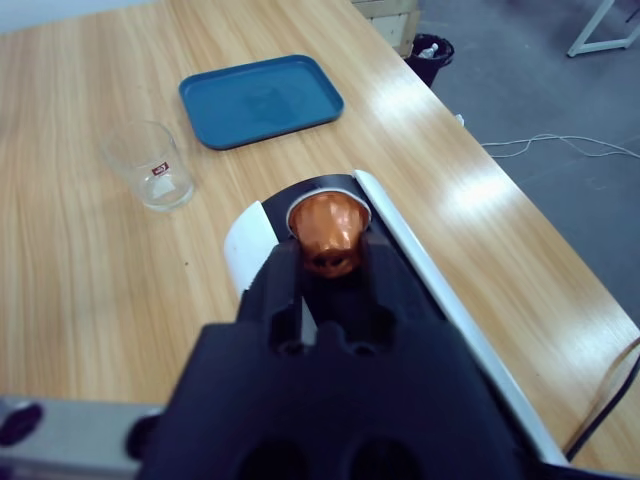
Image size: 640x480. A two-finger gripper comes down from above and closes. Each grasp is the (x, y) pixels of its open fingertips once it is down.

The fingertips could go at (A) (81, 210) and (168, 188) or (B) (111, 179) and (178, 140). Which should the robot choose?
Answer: B

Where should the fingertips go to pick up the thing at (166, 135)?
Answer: [[110, 178], [179, 141]]

